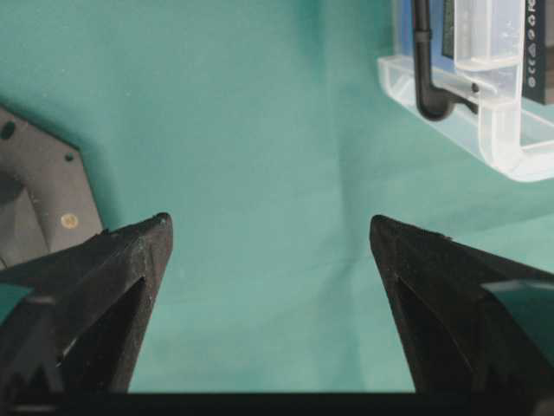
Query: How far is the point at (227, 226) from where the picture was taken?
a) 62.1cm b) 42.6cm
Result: b)
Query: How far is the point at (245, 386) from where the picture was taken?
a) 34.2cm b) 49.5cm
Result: b)
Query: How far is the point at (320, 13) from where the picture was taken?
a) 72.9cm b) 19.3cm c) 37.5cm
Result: c)
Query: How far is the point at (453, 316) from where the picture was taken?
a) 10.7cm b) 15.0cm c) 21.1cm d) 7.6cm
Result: a)
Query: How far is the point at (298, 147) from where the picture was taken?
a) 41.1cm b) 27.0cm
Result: a)
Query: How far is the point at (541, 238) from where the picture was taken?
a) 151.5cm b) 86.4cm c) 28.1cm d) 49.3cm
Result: d)
